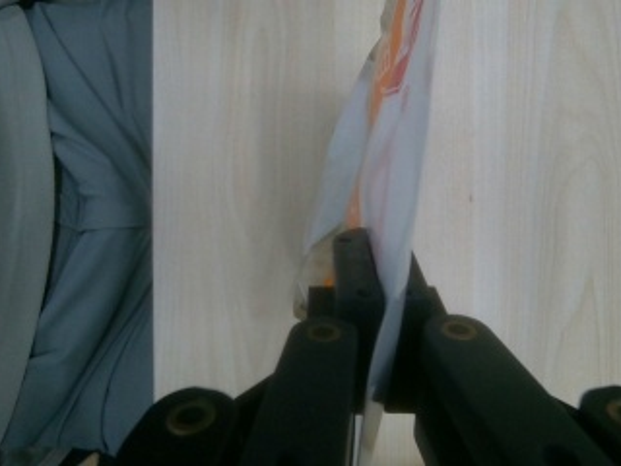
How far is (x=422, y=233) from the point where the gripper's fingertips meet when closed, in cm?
14.4

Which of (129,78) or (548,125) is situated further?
(129,78)

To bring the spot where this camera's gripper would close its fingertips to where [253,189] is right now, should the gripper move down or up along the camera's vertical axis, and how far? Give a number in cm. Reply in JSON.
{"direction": "up", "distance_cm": 3.2}

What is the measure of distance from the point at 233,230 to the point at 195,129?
0.064 meters

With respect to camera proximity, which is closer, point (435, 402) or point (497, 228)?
point (435, 402)

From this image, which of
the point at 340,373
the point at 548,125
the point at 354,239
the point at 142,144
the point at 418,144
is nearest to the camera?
the point at 340,373

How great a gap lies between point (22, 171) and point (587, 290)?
1.158 ft

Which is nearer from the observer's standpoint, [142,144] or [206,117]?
[206,117]

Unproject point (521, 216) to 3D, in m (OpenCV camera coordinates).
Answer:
(0.124, -0.010, 0.242)

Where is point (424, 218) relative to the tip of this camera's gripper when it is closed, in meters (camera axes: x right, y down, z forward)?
(0.054, -0.015, 0.134)

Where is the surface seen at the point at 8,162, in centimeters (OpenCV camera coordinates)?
(-18.8, -4.4, 26.9)

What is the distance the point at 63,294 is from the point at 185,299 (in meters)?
0.102

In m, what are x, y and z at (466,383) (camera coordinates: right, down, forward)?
(0.022, 0.021, 0.058)

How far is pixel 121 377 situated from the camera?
0.322 m

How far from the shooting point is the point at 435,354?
0.218ft

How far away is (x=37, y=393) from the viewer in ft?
1.002

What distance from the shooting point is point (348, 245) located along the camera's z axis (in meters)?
0.106

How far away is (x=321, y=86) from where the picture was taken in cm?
24.9

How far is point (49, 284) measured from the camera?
29.5cm

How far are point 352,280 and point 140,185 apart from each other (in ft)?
0.832

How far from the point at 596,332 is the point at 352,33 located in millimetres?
227

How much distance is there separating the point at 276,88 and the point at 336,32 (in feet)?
0.160

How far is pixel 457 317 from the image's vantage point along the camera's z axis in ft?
0.249

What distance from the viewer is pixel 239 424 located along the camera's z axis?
58mm

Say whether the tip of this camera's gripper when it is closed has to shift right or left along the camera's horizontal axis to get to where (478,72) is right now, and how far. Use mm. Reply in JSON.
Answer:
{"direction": "right", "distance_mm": 85}

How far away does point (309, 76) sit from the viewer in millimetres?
249

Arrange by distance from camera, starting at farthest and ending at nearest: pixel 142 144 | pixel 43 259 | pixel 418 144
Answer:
pixel 142 144, pixel 43 259, pixel 418 144
